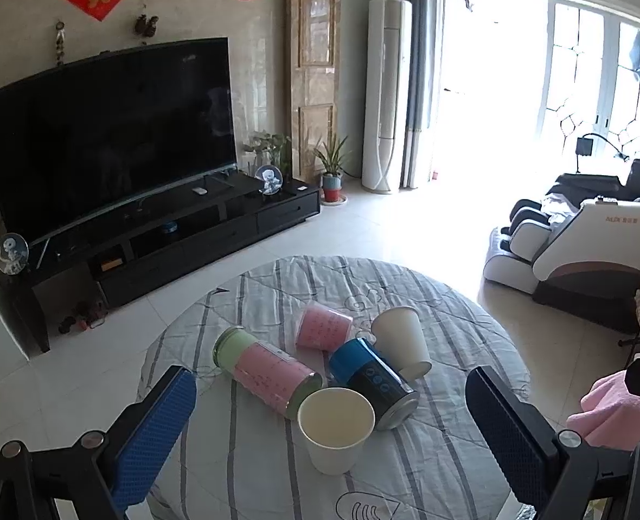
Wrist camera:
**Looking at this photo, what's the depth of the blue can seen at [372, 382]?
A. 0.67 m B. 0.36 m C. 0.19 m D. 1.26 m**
B

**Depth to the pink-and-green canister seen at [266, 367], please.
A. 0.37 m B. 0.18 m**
A

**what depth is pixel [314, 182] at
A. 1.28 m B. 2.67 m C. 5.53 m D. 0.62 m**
B

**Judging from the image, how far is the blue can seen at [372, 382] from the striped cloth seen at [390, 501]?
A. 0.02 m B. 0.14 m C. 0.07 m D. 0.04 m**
B

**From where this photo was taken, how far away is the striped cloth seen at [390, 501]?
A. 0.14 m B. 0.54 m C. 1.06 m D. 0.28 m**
D

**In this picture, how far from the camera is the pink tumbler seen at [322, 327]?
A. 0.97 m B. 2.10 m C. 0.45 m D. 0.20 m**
C

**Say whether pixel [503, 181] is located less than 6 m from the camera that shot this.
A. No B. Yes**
B

